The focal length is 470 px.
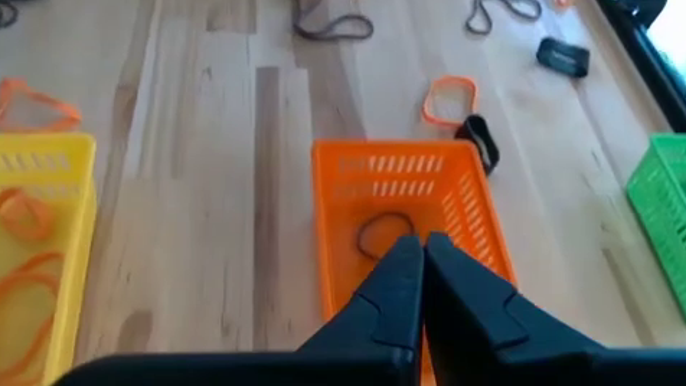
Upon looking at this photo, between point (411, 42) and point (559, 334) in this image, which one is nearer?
point (559, 334)

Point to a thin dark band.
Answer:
(381,234)

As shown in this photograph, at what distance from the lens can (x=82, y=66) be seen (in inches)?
14.67

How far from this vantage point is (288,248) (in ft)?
1.048

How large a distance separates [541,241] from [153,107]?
31.2 centimetres

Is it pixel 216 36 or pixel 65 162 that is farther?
pixel 216 36

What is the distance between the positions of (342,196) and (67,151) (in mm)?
168

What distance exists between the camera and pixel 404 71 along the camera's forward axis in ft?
1.395

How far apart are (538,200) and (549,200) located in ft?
0.035

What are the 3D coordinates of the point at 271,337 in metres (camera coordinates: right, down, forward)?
(-0.042, 0.086, 0.288)

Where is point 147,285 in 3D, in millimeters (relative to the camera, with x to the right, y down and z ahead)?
(-117, 56, 294)

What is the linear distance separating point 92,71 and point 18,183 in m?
0.119

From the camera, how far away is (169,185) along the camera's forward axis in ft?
1.087

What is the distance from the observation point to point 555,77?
17.90 inches

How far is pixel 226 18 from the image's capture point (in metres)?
0.426

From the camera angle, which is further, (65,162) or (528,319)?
(65,162)

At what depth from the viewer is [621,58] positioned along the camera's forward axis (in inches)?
19.26

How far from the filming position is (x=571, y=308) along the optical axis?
1.065ft
